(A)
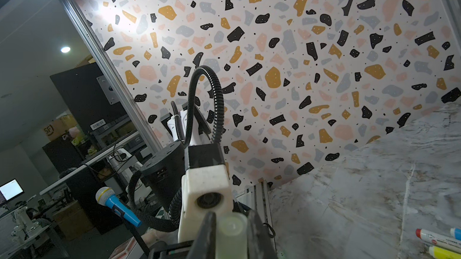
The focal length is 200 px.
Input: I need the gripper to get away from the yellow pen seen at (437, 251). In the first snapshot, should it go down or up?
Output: Up.
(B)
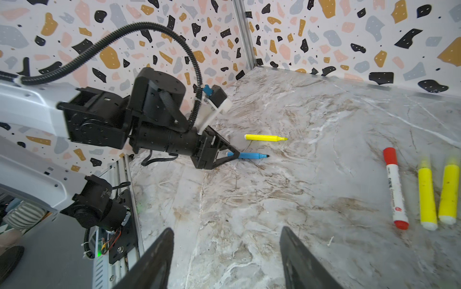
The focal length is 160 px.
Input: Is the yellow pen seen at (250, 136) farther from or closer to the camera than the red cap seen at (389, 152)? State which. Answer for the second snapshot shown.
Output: Farther.
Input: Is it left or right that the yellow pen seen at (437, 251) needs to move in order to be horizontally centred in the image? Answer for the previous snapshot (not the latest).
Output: Left.
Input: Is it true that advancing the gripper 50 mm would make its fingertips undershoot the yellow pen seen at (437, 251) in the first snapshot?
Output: Yes.
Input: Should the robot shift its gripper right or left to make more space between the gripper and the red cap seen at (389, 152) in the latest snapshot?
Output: Left.
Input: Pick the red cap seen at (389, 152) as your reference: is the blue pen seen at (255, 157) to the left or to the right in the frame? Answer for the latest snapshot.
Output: Left.
